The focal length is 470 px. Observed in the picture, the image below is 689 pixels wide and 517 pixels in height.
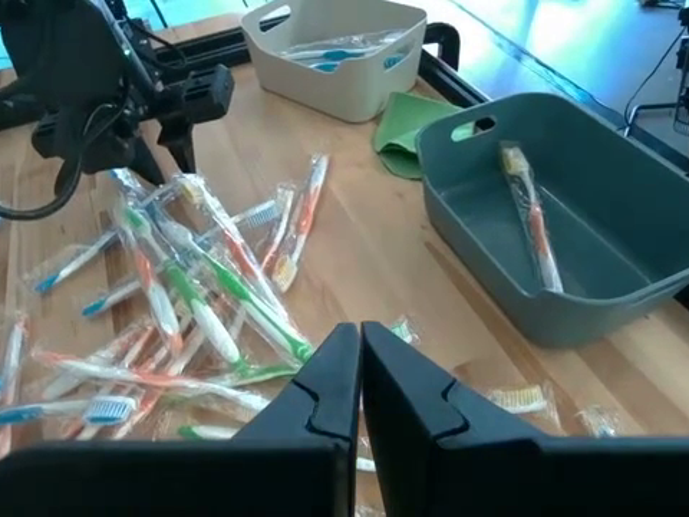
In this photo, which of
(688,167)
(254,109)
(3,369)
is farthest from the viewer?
(688,167)

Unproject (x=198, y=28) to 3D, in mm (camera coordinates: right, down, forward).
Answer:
(-227, -359, 709)

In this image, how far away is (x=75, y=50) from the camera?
28.8 centimetres

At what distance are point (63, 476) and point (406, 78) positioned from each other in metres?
0.56

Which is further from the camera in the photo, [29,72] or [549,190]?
[549,190]

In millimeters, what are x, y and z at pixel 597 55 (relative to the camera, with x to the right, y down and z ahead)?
(1179, -949, 2213)

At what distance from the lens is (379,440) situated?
85mm

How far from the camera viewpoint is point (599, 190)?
389mm

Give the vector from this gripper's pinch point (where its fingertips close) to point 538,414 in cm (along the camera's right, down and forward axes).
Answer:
(11.9, 8.1, 19.3)

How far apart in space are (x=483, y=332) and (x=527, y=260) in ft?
0.26

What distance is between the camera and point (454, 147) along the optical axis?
412 millimetres

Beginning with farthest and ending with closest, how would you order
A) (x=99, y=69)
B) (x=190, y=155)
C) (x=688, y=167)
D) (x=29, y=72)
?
(x=688, y=167)
(x=190, y=155)
(x=99, y=69)
(x=29, y=72)

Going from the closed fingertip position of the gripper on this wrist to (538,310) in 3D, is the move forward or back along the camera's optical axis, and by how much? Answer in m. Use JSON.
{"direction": "forward", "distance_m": 0.193}

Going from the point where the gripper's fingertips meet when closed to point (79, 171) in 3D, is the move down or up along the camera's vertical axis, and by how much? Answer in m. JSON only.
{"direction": "up", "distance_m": 0.080}

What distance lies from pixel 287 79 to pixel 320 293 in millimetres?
294

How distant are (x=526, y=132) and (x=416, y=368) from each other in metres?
0.40

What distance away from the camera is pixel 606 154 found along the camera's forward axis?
0.38 m

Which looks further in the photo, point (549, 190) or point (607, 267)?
point (549, 190)

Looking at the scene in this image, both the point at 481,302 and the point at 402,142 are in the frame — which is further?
the point at 402,142

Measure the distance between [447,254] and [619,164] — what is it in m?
0.15

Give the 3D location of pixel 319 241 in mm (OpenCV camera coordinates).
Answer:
(-23, -15, 414)

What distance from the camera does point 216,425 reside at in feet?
0.99

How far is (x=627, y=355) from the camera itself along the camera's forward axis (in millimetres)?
332

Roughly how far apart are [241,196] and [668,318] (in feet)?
1.22

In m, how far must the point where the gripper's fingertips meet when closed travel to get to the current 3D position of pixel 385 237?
0.31

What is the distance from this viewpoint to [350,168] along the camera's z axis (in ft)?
1.57

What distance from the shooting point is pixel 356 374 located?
0.253 ft
